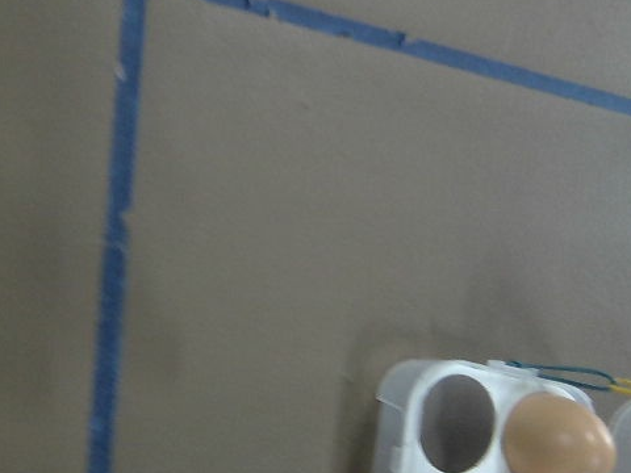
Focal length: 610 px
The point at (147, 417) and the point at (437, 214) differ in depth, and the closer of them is the point at (147, 417).
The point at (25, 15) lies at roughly 9.4 in from the camera.
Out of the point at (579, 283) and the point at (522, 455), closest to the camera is the point at (522, 455).
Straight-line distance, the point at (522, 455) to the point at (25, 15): 10.8 in.
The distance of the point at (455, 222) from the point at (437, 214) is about 0.5 in.
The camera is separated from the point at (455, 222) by 12.3 in.
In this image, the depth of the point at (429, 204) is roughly 12.1 in.
